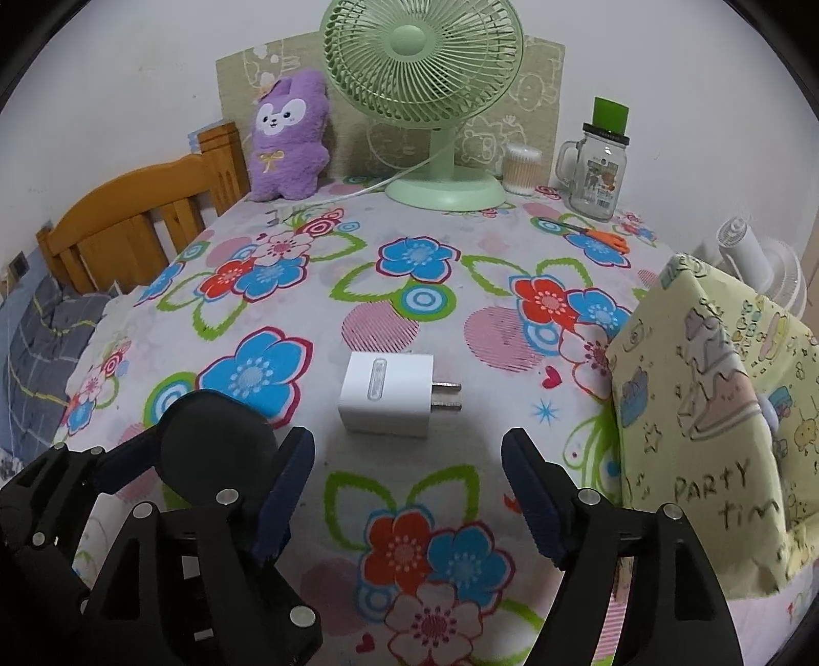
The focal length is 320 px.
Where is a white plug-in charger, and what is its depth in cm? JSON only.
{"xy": [388, 397], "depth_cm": 15.2}
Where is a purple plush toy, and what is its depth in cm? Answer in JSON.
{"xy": [288, 139], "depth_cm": 35.7}
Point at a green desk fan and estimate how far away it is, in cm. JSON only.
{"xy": [435, 102], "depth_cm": 24.9}
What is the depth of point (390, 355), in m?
0.17
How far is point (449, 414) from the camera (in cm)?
17.1
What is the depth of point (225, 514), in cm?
6.5
